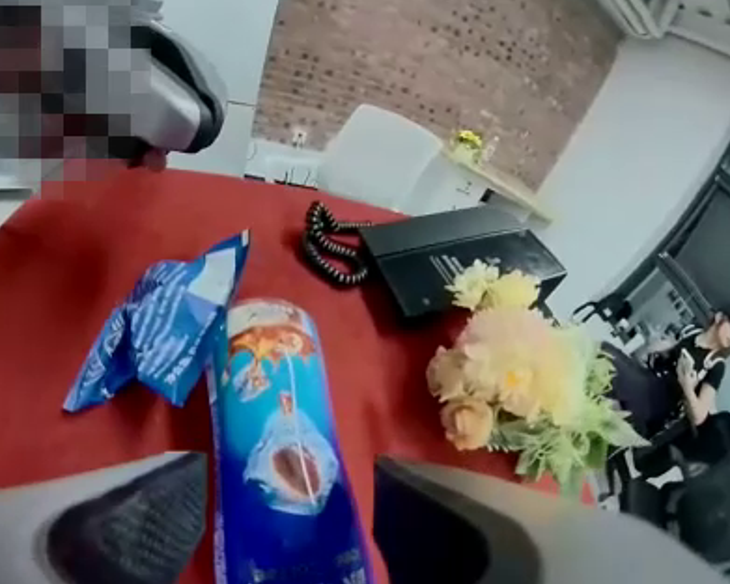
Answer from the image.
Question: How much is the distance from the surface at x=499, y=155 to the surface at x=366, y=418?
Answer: Estimated: 2.846 m.

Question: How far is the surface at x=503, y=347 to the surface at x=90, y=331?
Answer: roughly 0.272 m

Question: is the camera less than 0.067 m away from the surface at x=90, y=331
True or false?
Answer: False.

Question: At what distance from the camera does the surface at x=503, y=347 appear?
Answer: The depth is 0.176 m.

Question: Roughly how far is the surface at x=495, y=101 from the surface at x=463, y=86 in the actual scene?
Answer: Approximately 0.319 m.

